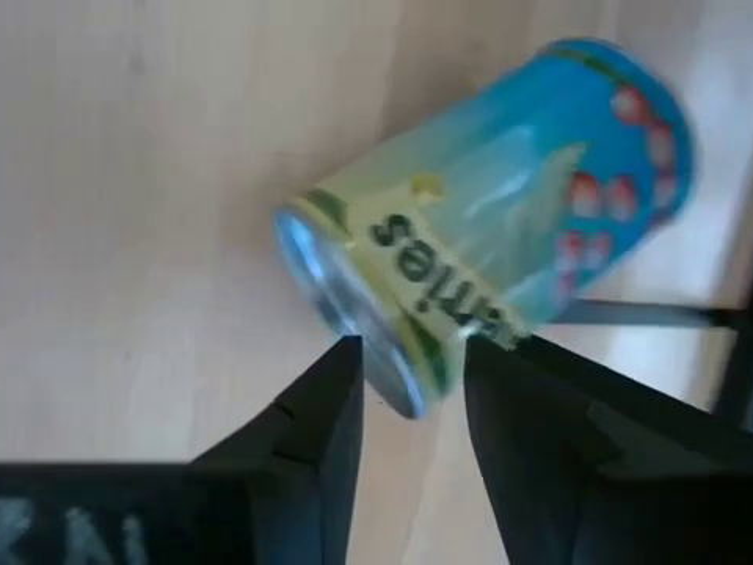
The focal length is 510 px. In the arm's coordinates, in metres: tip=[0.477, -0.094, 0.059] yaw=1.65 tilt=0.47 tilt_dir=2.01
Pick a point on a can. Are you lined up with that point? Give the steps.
Can: pixel (446, 242)
Spot straight below the gripper: (406, 364)
Gap right in the image ≈ 0.005 m
Gap up in the image ≈ 0.027 m
Image right, in the arm's axes = (cos(yaw), sin(yaw)) = (cos(1.65), sin(1.65)) = (-0.079, 0.997)
Image up, in the arm's axes = (-sin(yaw), cos(yaw)) = (-0.997, -0.079)
Move = gap right × image right + gap up × image up = 0.005 × (-0.079, 0.997) + 0.027 × (-0.997, -0.079) = (-0.027, 0.003) m
New position = tip + move = (0.477, -0.094) + (-0.027, 0.003) = (0.450, -0.091) m
Length of the move = √((-0.027)² + 0.003²) = 0.027 m
Lined up (within 0.02 m)? 0.027 ≥ 0.02, so no
